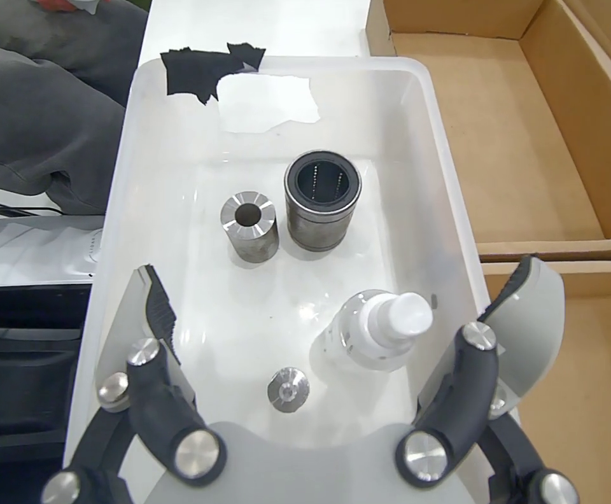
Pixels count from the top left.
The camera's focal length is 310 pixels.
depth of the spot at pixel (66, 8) 42.8cm
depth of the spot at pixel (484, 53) 34.9cm
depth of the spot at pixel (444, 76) 33.3cm
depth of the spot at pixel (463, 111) 31.5cm
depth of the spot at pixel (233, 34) 35.6cm
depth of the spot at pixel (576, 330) 23.5cm
